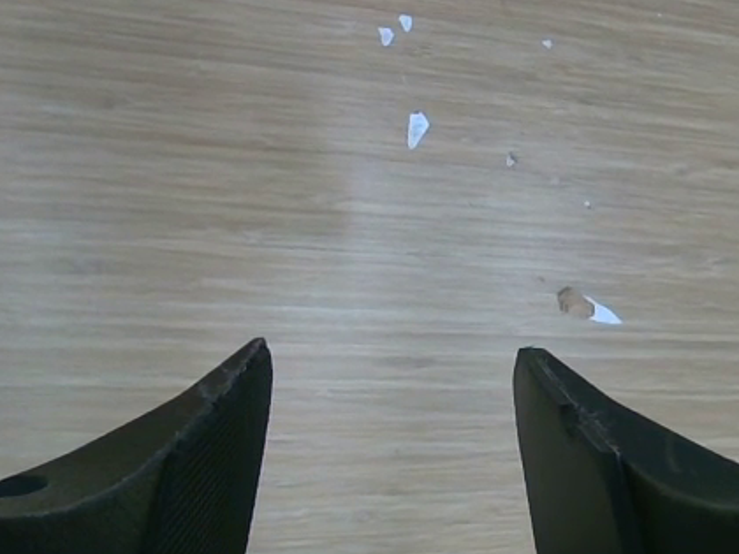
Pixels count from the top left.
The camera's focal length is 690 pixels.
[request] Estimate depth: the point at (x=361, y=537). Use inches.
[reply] 13.7
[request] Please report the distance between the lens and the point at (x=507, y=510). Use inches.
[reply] 14.2
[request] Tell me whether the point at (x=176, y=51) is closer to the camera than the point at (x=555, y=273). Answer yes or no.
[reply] yes
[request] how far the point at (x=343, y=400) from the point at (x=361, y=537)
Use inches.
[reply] 3.0
